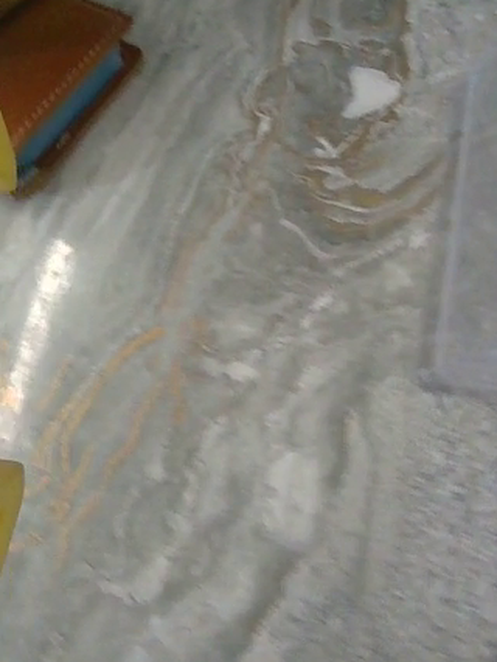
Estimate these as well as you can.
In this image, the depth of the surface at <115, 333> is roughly 0.182 m.
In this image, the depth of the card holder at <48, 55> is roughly 0.201 m.
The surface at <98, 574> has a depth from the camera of 0.158 m.
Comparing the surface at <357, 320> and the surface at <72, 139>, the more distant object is the surface at <72, 139>.
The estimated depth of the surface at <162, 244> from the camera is 0.191 m.
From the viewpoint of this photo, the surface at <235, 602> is 0.152 m away.
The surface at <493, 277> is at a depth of 0.174 m.
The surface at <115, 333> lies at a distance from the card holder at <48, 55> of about 0.101 m.
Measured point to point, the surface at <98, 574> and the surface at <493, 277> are 0.135 m apart.
